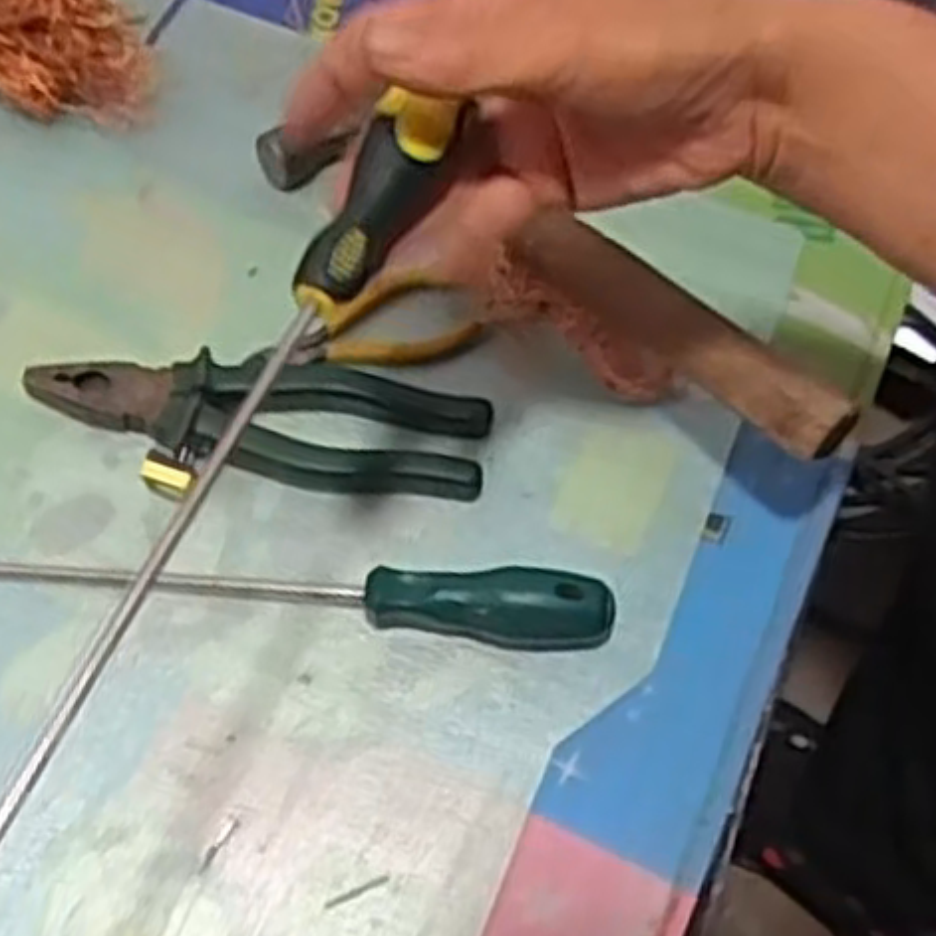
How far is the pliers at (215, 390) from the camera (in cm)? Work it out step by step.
Edges: (22, 375), (487, 438)
Physical size across the view ≈ 20.2 cm
Apparent size = √((487 − 22)² + (438 − 375)²) = 469 px
Focal length ≈ 1330 px
Depth = focal length × physical size / apparent size = 1330 × 20.2 / 469 = 57.3 cm
